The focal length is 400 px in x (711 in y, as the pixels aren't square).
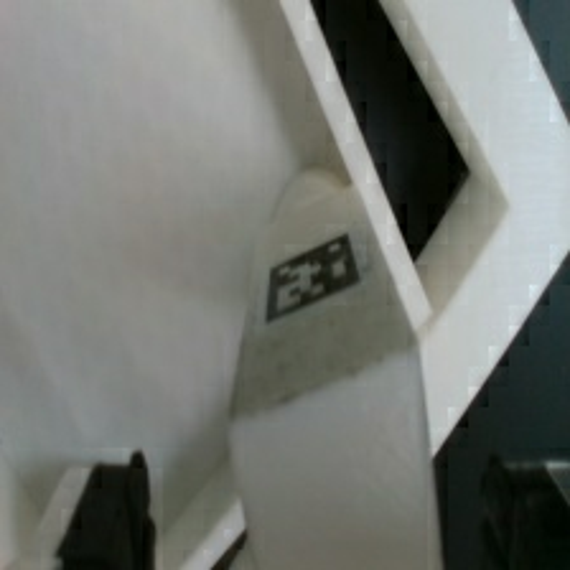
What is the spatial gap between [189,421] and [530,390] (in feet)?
0.445

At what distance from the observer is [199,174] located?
0.142 metres

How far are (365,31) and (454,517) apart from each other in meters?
0.118

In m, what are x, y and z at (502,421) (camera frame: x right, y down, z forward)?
(0.086, 0.032, 0.163)

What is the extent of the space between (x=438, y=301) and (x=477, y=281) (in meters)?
0.012

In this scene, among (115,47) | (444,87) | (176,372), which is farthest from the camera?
(176,372)

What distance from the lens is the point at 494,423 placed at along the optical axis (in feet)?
0.535

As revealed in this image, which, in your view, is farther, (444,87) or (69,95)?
(69,95)

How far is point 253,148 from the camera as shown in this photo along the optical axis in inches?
5.56

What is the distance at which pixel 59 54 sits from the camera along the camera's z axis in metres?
0.135

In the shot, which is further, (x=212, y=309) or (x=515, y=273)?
(x=212, y=309)

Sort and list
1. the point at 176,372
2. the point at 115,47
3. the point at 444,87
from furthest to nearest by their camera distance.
1. the point at 176,372
2. the point at 115,47
3. the point at 444,87

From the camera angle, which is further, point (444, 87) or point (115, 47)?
point (115, 47)

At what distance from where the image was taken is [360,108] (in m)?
0.137

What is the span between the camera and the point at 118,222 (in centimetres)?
14.5

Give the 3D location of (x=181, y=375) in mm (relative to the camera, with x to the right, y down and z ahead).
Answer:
(-42, 21, 156)

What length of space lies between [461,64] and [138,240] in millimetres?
111

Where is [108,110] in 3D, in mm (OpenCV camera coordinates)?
(-62, -33, 138)

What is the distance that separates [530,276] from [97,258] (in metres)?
0.145

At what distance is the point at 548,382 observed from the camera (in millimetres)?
160

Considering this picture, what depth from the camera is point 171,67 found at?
0.446ft

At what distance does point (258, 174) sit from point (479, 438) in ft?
0.353

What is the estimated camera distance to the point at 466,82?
0.112m
